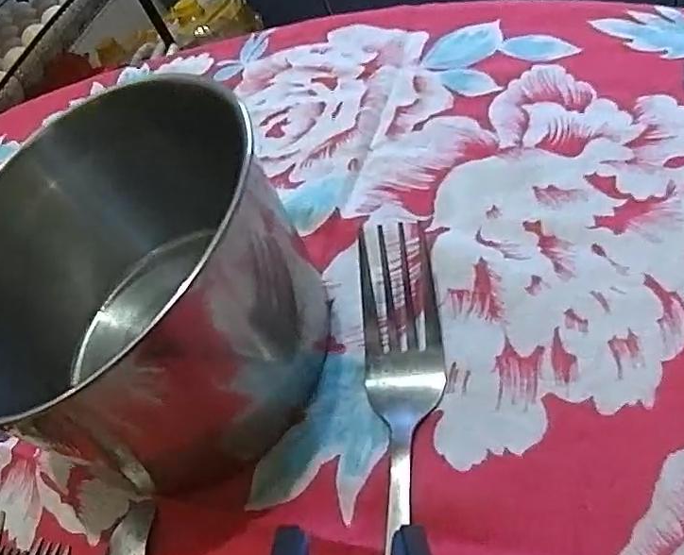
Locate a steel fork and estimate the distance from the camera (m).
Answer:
(397, 404), 0.174 m

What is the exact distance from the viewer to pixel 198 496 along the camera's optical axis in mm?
177

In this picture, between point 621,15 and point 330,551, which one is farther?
point 621,15

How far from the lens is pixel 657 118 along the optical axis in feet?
0.71

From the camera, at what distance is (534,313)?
7.13 inches

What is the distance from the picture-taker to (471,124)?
239mm

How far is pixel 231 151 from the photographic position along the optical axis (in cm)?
17.4

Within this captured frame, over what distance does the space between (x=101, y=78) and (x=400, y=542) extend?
389 millimetres

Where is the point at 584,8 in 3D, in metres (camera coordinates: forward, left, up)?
(0.272, -0.127, 0.152)

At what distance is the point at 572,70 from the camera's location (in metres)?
0.24

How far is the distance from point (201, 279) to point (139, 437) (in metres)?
0.05

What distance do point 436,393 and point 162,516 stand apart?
3.92 inches

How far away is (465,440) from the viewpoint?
16.4 cm

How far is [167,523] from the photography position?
0.17 metres

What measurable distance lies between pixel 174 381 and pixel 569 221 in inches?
5.71

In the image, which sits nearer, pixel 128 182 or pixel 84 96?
pixel 128 182

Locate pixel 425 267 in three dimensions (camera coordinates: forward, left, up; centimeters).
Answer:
(20.2, -2.9, 0.4)

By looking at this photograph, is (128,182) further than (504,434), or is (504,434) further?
(128,182)
